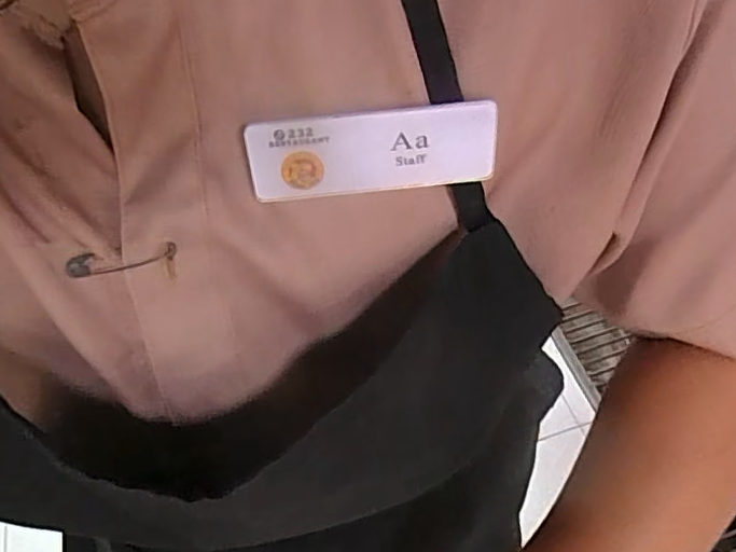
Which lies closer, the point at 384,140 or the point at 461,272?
the point at 384,140

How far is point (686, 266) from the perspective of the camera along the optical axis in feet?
0.82

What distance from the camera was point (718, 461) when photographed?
0.26 meters

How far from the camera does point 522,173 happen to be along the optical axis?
0.707ft

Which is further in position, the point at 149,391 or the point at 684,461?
the point at 684,461

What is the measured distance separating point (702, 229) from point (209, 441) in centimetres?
20.6

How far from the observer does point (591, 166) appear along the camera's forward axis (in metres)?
0.21

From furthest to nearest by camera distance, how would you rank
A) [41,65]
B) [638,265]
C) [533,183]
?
[638,265], [533,183], [41,65]

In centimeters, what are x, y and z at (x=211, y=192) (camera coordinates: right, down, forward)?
(-5.0, -2.7, 19.7)

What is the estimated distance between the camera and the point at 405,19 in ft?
0.58

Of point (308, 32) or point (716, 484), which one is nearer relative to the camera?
point (308, 32)

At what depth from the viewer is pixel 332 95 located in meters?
0.18

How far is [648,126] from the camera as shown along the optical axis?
0.20m

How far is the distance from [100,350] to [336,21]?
13.0 centimetres

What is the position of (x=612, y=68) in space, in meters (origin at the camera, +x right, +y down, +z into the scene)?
(0.075, -0.064, 0.189)

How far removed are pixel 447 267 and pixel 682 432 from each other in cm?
13.6

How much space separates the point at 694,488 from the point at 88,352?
245mm

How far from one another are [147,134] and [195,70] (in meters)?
0.03

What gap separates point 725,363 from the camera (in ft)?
0.88

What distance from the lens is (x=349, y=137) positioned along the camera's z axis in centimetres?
18.6

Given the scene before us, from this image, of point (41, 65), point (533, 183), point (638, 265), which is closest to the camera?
point (41, 65)

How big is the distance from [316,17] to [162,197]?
0.239ft

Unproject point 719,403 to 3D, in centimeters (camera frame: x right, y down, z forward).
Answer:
(15.0, 5.4, 26.4)
